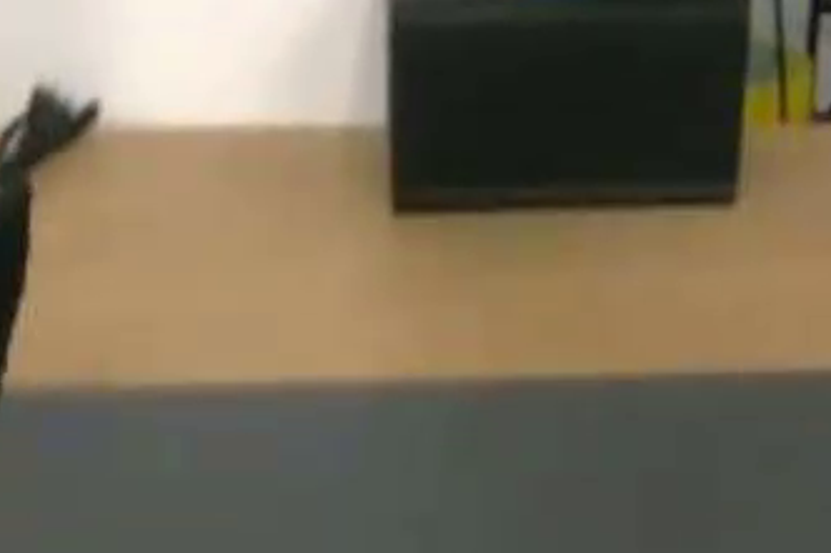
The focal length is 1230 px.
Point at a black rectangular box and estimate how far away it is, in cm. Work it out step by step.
Location: (561, 68)
Edges: (389, 73), (744, 73)
Size in the image = 744 - 389 = 355 px
True size ~ 19.9 cm
Depth = focal length * true size / size in the image = 1230 * 19.9 / 355 = 68.9 cm
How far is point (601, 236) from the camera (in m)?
0.682
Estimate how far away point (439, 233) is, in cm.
68.4
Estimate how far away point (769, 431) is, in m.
0.525
